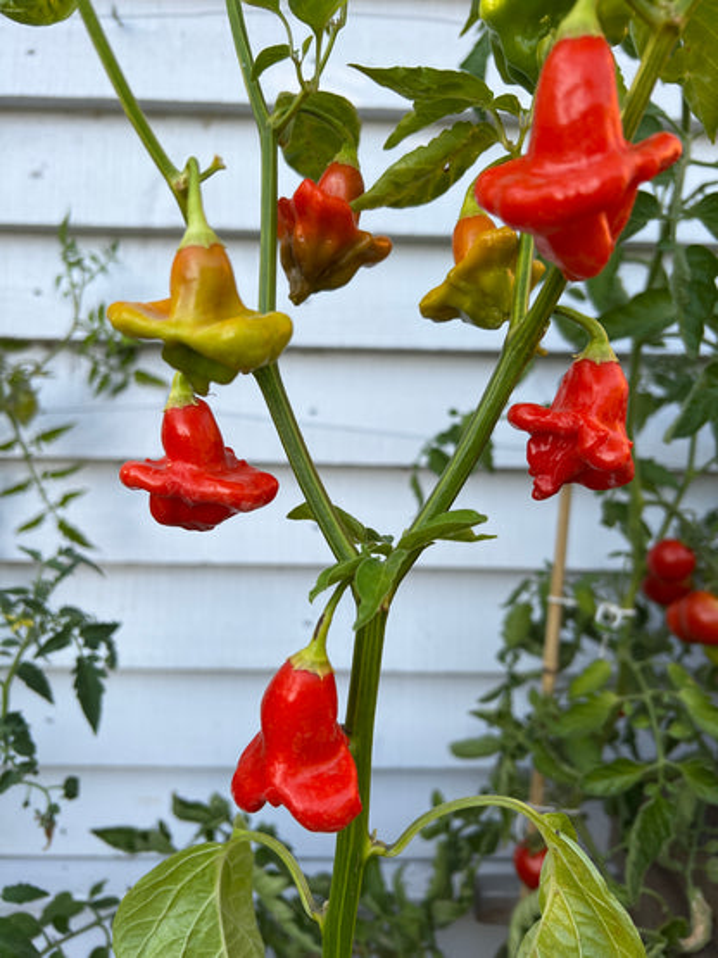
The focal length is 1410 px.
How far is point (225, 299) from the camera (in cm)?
39.7
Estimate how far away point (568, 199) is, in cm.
34.9
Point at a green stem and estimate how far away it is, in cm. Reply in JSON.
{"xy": [361, 825], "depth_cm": 45.6}
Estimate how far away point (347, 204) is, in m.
0.462
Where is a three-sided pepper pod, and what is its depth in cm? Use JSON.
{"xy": [204, 311], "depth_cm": 39.3}
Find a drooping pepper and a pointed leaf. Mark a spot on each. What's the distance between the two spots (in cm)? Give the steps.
Drooping pepper: pixel (577, 159), depth ≈ 35.7 cm
Pointed leaf: pixel (192, 907), depth ≈ 47.4 cm
Difference across the image ≈ 25.1 cm
Depth difference = 47.4 - 35.7 = 11.7 cm
Straight-line distance = √(difference across the image² + depth difference²) = √(25.1² + 11.7²) = 27.7 cm
